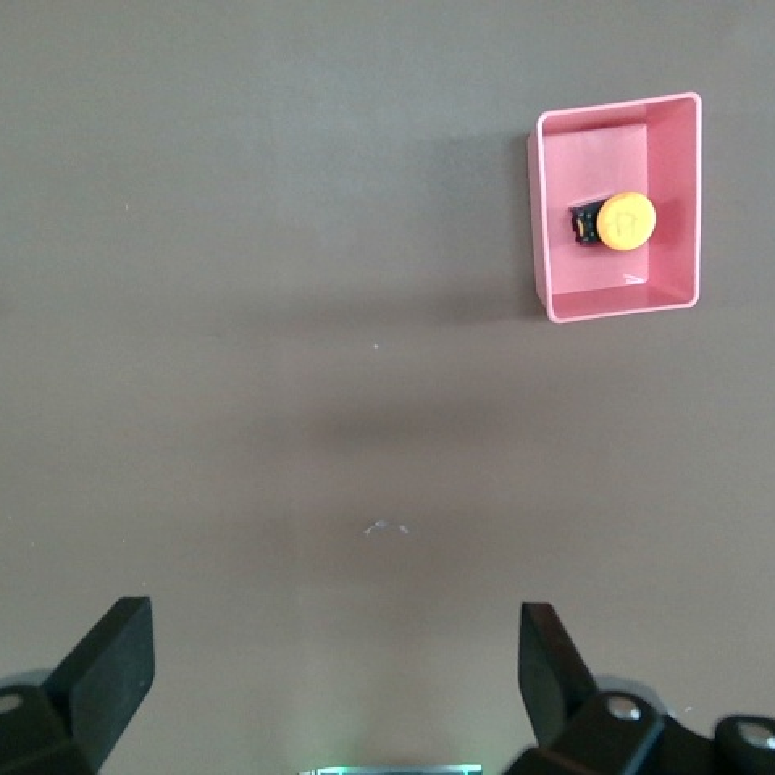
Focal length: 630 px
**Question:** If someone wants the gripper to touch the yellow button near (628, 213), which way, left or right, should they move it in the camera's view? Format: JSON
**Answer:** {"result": "right"}

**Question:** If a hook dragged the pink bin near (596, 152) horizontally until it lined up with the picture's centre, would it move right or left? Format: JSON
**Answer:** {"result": "left"}

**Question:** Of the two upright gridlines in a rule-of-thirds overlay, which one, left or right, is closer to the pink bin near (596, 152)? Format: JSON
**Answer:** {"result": "right"}

